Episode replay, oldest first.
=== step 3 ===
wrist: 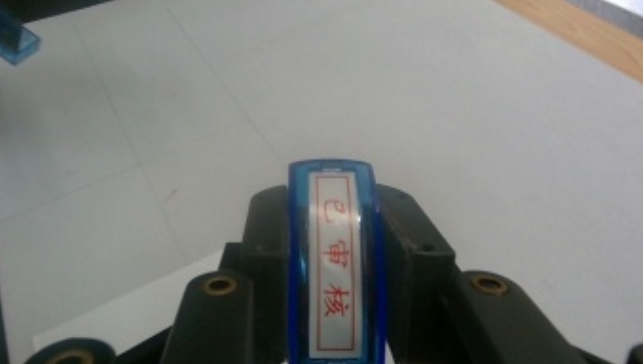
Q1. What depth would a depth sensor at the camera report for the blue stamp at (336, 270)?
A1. That's 84 mm.

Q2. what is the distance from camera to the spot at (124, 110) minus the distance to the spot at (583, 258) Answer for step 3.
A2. The spot at (124, 110) is farther by 74 mm.

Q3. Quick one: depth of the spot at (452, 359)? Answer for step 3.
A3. About 73 mm.

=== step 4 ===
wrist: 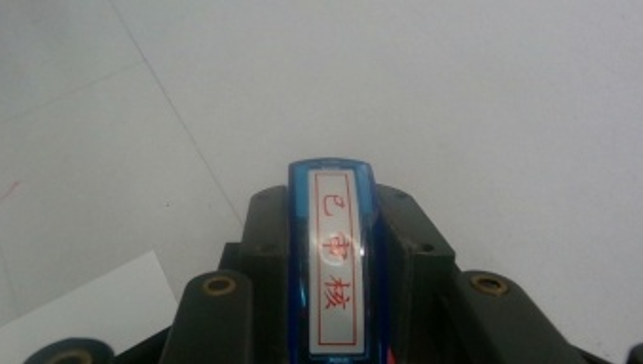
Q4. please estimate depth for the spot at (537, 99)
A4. Approximately 208 mm.

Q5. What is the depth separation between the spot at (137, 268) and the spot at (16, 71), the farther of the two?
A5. Around 45 mm, I think.

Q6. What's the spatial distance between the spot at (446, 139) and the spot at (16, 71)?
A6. I get 221 mm.

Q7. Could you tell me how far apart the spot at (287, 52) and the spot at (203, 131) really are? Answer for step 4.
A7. I get 63 mm.

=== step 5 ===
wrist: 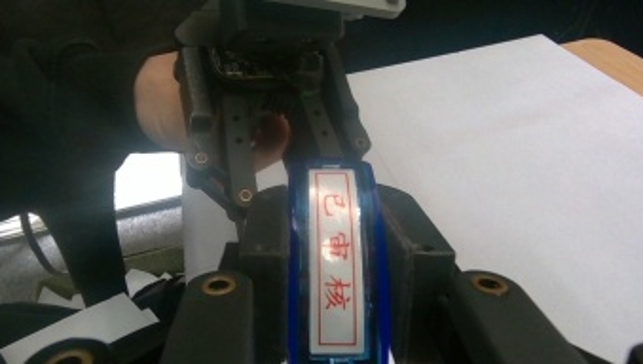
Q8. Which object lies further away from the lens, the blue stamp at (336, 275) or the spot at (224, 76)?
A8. The spot at (224, 76) is the more distant one.

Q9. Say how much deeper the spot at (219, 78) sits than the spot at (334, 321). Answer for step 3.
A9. 281 mm, approximately.

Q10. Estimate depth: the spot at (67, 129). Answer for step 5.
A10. Close to 245 mm.

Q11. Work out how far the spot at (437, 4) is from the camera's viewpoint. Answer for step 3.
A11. Around 442 mm.

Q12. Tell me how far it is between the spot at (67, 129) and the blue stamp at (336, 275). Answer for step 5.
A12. I'd say 237 mm.

